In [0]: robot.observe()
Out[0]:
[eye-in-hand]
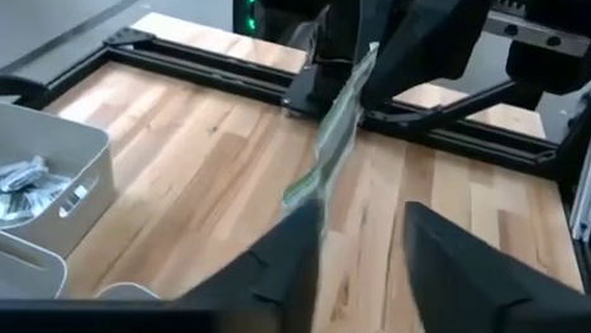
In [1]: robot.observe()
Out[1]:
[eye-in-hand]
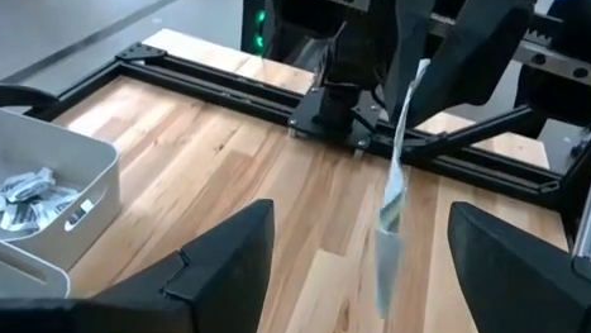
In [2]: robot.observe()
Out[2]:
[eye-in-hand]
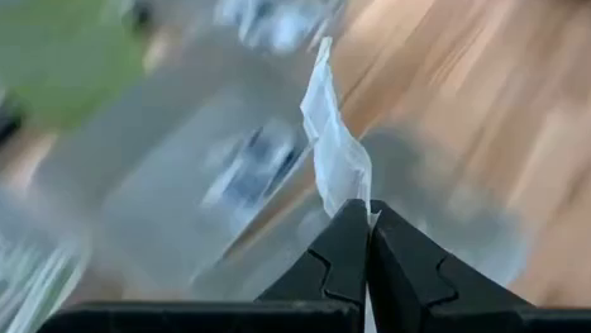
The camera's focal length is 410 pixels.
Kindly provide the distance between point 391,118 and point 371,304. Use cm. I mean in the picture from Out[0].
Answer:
That's roughly 29.6 centimetres.
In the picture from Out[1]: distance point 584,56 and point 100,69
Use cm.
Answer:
About 66.8 centimetres, straight-line.
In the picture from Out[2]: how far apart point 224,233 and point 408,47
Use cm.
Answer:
Looks like 27.7 centimetres.
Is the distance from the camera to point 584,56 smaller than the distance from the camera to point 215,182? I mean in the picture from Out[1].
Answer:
Yes.
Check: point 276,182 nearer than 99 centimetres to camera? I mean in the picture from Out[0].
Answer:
Yes.
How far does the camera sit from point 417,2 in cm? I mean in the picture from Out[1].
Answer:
About 18.0 centimetres from the camera.
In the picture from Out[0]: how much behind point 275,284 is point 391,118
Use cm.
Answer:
54.3 centimetres farther.
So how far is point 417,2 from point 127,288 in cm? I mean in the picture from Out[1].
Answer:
16.9 centimetres
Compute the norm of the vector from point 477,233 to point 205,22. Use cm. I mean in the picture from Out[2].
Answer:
Somewhere around 34.6 centimetres.
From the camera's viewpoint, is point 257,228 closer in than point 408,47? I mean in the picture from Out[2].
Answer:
Yes.
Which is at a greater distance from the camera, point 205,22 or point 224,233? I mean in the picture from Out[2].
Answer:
Farther: point 205,22
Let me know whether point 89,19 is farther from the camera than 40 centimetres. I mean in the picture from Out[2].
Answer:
No.
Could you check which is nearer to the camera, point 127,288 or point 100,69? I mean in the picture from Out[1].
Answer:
Point 127,288.
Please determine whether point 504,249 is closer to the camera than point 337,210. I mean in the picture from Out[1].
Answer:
Yes.
